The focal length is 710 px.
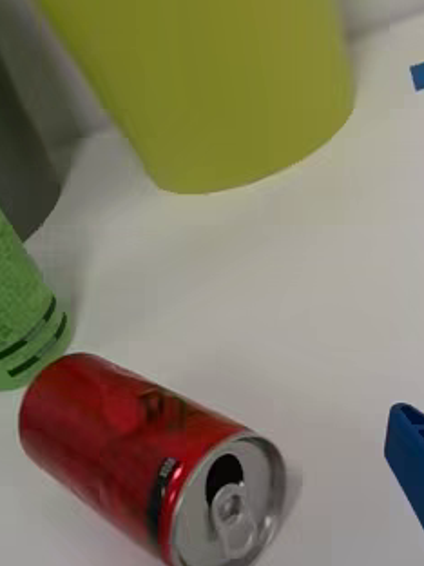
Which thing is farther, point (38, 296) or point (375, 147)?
point (375, 147)

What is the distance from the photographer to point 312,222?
401 mm

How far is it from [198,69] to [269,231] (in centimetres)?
10.2

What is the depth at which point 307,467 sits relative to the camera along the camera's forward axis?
280 mm

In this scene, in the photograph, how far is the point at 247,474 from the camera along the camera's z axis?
0.248 meters

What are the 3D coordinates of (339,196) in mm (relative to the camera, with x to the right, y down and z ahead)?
(71, -49, 410)

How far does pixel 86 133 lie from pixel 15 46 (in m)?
0.101

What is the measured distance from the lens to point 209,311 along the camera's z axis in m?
0.373

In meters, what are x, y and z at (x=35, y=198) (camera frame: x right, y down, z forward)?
(-0.134, -0.064, 0.527)

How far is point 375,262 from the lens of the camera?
355 mm

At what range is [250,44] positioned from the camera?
0.403 m

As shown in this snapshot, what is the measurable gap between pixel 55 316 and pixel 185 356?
82 millimetres

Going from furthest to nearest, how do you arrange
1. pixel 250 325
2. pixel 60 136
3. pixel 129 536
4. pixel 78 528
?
pixel 60 136 → pixel 250 325 → pixel 78 528 → pixel 129 536

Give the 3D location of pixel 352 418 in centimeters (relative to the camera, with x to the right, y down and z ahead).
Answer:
(5.4, 5.2, 28.9)

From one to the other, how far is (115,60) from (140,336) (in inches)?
6.47

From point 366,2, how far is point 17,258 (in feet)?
1.168

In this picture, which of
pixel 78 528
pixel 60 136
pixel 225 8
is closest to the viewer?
pixel 78 528

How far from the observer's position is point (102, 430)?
0.845 ft

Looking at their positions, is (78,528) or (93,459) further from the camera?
(78,528)

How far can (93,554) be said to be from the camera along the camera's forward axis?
284 millimetres

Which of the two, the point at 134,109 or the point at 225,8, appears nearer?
the point at 225,8

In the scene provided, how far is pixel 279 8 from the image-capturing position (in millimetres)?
400

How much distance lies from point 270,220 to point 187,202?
2.98 inches
